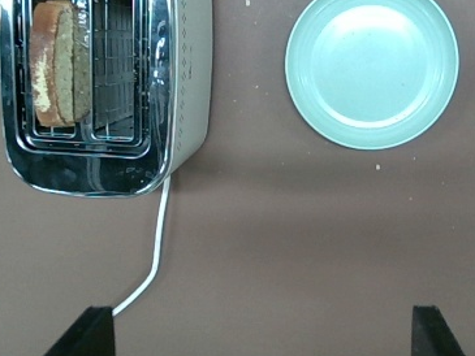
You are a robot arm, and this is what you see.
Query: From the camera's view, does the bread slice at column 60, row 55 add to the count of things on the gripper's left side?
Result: yes
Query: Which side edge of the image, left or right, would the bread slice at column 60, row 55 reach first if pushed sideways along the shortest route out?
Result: left
